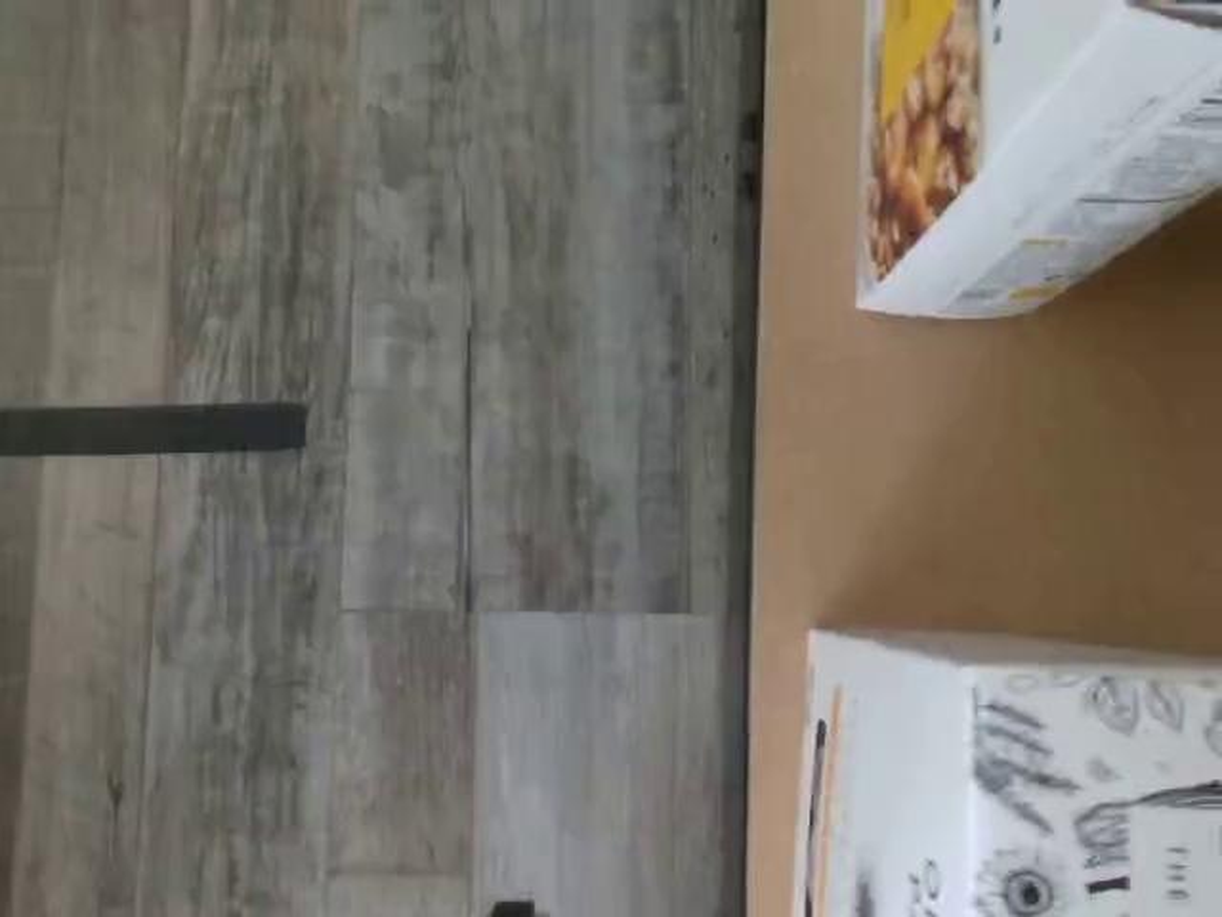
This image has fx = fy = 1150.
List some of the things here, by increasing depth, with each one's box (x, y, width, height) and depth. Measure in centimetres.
- white cardboard box: [792, 632, 430, 285], 20.0 cm
- white cardboard box: [857, 0, 365, 317], 23.7 cm
- black tape strip: [0, 403, 307, 54], 45.1 cm

